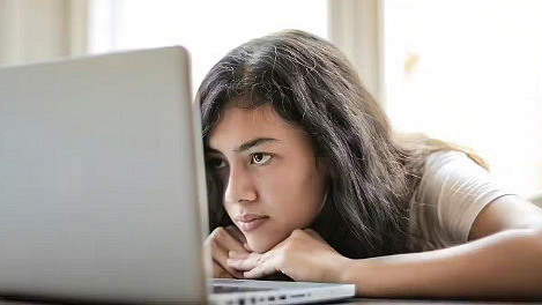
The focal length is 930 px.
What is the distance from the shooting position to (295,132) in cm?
142

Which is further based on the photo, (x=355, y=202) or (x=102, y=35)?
(x=102, y=35)

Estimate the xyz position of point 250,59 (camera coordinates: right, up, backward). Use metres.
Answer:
(-0.03, 0.14, -1.45)

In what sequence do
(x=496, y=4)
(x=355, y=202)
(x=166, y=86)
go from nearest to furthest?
(x=166, y=86) < (x=355, y=202) < (x=496, y=4)

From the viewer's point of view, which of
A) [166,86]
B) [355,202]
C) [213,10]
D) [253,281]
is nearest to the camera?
[166,86]

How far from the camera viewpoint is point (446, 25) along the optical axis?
2283 millimetres

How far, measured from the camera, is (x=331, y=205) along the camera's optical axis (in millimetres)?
1490

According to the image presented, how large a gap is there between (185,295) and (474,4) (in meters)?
1.63

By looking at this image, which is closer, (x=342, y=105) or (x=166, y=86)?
(x=166, y=86)

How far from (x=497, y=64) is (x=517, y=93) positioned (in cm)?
8

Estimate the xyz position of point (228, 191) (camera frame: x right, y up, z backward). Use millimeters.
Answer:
(-62, -56, -1342)

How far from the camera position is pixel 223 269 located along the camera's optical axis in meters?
1.41

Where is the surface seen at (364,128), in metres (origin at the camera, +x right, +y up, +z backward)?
(0.15, 0.04, -1.48)

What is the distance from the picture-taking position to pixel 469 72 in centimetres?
224

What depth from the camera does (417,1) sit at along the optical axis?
7.66 feet

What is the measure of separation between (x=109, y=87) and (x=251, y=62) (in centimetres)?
64

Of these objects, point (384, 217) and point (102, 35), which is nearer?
point (384, 217)

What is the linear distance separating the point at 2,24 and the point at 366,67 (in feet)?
3.56

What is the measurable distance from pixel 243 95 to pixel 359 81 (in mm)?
239

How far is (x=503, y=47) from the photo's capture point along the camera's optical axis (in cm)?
220

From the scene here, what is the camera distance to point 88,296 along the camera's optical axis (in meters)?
0.87

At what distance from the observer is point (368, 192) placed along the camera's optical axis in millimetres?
1445

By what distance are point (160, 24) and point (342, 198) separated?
143 centimetres
